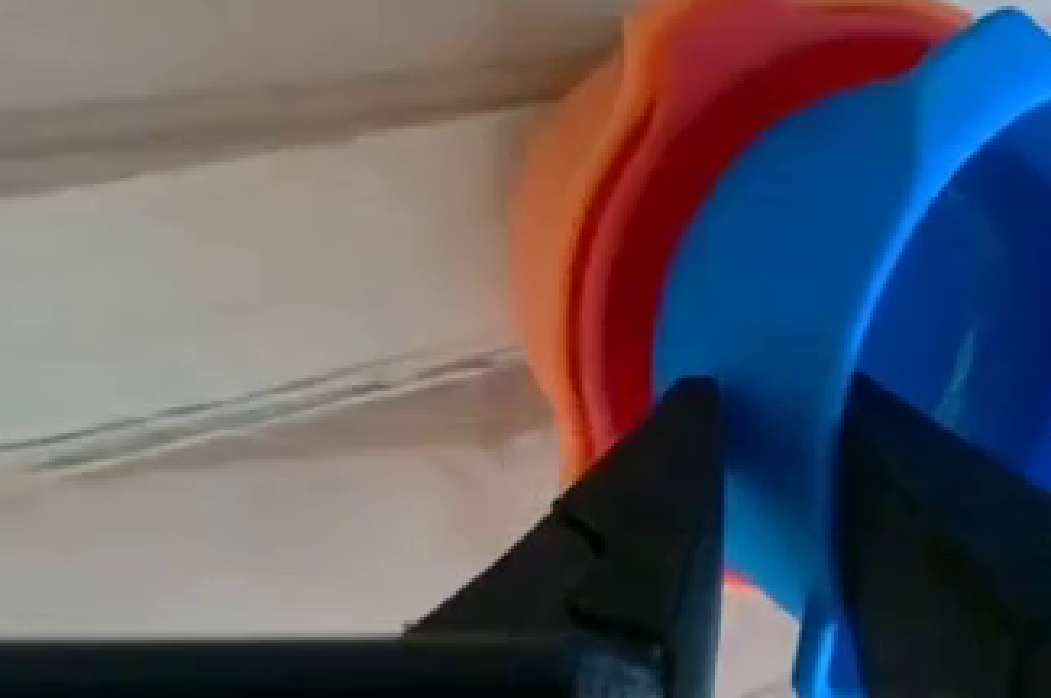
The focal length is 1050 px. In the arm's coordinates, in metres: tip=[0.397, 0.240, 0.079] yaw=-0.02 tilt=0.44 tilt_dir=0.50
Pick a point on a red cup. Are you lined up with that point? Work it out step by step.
Red cup: pixel (638, 305)
Where the gripper would land: (565, 279)
Gap right in the picture ~ -0.009 m, ignoring height (the point only appears right of the landing spot because of the viewpoint)
Gap up in the picture ~ 0.009 m, ignoring height (the point only appears below the landing spot because of the viewpoint)
Picture right, in the arm's axes = (cos(yaw), sin(yaw)) = (cos(-0.02), sin(-0.02)) = (1.000, -0.020)
Picture up, in the arm's axes = (-sin(yaw), cos(yaw)) = (0.020, 1.000)
Move = gap right * picture right + gap up * picture up = -0.009 * (1.000, -0.020) + 0.009 * (0.020, 1.000) = (-0.009, 0.009) m
Target = tip + move = (0.397, 0.240) + (-0.009, 0.009) = (0.388, 0.249) m
Distance to move = sqrt((-0.009)**2 + 0.009**2) = 0.013 m
Lined up (within 0.02 m)? 0.013 < 0.02, so yes
